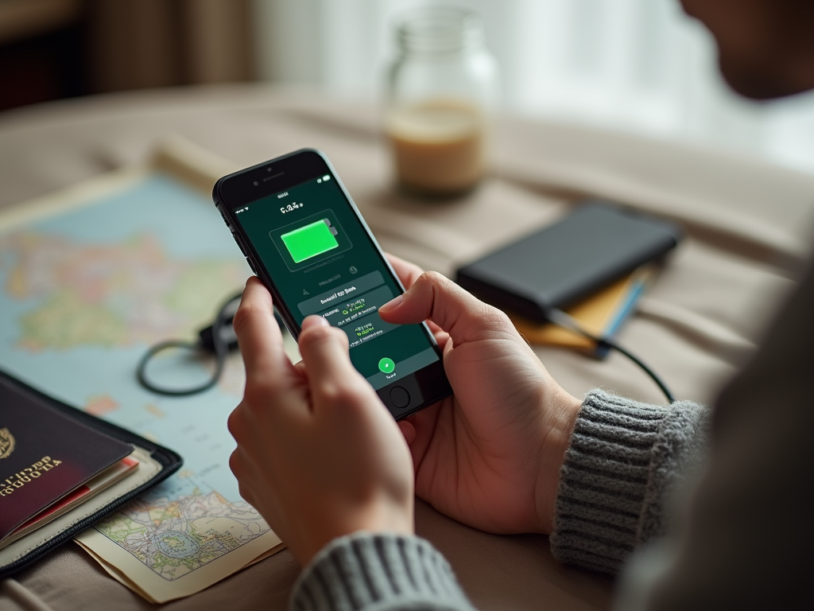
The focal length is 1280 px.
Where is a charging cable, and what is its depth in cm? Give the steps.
Pixel: (605, 342)
Opposite edges: (549, 309), (675, 398)
Span in pixels = sqrt((675 - 549)^2 + (398 - 309)^2) = 154 px
Physical span: about 8.6 cm
Depth = focal length * physical span / span in pixels = 1280 * 8.6 / 154 = 71.5 cm
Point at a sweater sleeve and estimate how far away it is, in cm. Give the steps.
Pixel: (622, 476)
Opposite edges: (571, 563), (677, 402)
Span in pixels = sqrt((677 - 571)^2 + (563 - 402)^2) = 193 px
Physical span: about 8.7 cm
Depth = focal length * physical span / span in pixels = 1280 * 8.7 / 193 = 57.7 cm
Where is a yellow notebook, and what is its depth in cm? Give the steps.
Pixel: (592, 313)
Opposite edges: (532, 343), (653, 274)
Span in pixels = sqrt((653 - 532)^2 + (343 - 274)^2) = 139 px
Physical span: about 8.0 cm
Depth = focal length * physical span / span in pixels = 1280 * 8.0 / 139 = 73.7 cm
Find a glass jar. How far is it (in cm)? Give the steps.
Pixel: (439, 100)
Opposite edges: (436, 193), (443, 9)
Span in pixels = sqrt((443 - 436)^2 + (193 - 9)^2) = 184 px
Physical span: about 12.7 cm
Depth = focal length * physical span / span in pixels = 1280 * 12.7 / 184 = 88.3 cm
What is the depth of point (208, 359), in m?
0.704
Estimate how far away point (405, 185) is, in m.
0.884
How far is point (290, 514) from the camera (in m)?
0.547
